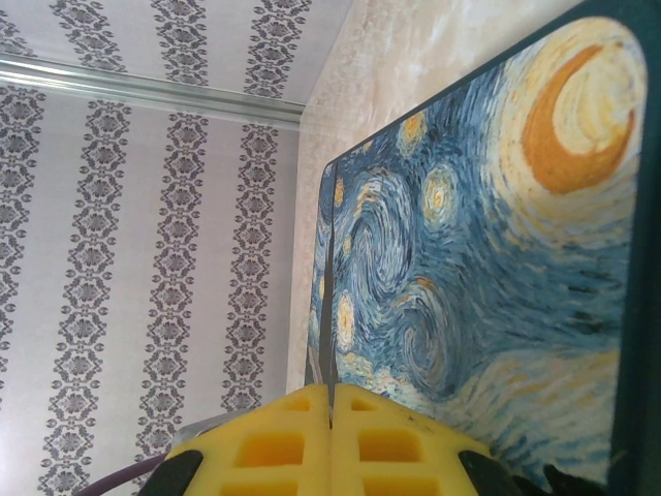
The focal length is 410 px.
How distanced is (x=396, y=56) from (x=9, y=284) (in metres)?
0.690

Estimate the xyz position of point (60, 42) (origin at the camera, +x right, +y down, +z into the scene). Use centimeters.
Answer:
(-42.1, -32.6, 62.5)

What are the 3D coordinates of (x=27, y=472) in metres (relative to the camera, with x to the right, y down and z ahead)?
(-0.474, 0.344, 0.629)

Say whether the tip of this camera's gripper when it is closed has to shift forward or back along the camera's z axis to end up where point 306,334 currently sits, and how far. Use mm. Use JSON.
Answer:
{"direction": "forward", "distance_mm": 474}

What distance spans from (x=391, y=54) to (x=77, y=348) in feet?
2.161

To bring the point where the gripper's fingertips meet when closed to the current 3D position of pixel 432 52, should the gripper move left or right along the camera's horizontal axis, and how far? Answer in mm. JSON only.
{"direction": "right", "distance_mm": 66}

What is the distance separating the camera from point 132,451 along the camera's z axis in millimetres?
669

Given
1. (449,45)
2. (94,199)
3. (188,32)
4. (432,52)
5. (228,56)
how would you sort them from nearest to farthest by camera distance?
(449,45) → (432,52) → (188,32) → (228,56) → (94,199)

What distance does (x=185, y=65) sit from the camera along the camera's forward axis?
26.52 inches

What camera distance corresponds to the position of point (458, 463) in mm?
60

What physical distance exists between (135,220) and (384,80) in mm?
544

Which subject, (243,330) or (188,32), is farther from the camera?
(243,330)

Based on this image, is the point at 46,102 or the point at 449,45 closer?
the point at 449,45

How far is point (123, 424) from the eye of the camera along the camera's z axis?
67.0cm

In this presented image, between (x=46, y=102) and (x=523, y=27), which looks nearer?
(x=523, y=27)

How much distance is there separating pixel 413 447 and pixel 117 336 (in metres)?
0.728

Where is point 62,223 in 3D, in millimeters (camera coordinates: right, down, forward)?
(-453, -48, 680)

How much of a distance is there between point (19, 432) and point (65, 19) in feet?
2.059

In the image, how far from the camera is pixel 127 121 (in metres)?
0.726

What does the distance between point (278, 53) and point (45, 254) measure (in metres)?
0.504

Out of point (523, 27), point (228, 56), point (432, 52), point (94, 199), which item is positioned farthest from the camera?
point (94, 199)

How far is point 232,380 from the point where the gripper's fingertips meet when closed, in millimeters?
681

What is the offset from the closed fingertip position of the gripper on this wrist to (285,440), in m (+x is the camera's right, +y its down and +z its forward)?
(-0.009, -0.002, -0.022)

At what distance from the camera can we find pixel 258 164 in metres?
0.782

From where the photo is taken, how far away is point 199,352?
2.344 ft

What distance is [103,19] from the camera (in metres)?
0.571

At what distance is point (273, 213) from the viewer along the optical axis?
2.554ft
